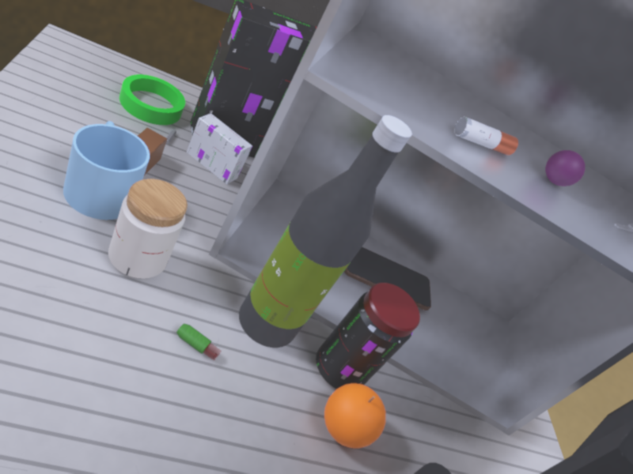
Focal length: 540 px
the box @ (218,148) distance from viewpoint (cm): 77.6
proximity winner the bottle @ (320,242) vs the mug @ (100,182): bottle
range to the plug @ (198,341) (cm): 57.4
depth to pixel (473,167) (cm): 53.1
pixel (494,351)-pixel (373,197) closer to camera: pixel (373,197)
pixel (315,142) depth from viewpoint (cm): 79.2
